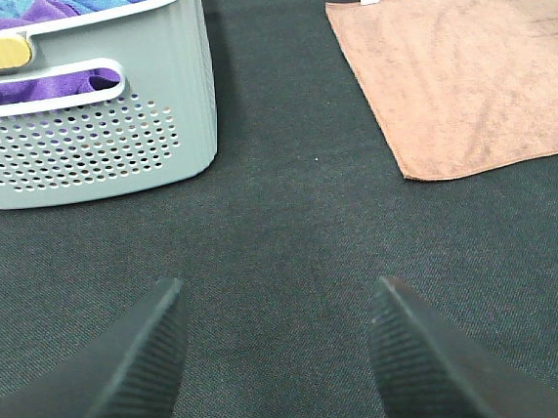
What's the depth to the point at <56, 402>? In cm, please.
About 6.9 centimeters

Guess how far the point at <482, 253> is from the lens. In cm, please.
About 41.4 centimeters

Looking at this photo, what's the depth of the point at <68, 27>? In cm, please.
About 30.8 centimeters

